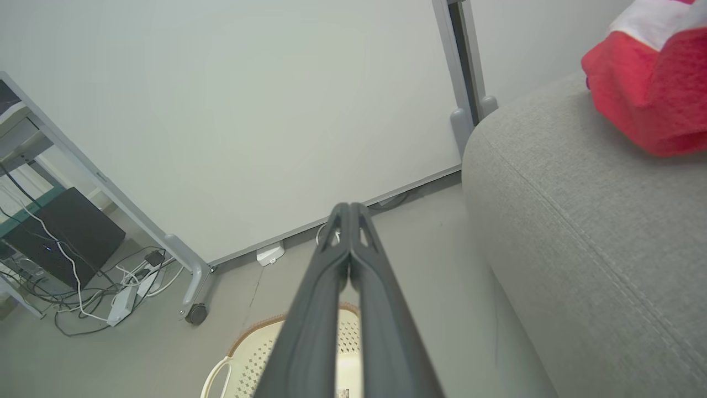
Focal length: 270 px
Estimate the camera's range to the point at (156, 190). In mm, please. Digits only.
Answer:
793
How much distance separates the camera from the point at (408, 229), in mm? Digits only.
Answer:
797
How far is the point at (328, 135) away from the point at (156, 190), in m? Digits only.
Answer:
0.548
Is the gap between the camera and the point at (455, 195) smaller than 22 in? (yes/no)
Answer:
no
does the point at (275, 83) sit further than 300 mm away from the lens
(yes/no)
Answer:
yes
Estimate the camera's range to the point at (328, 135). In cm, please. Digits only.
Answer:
72.1
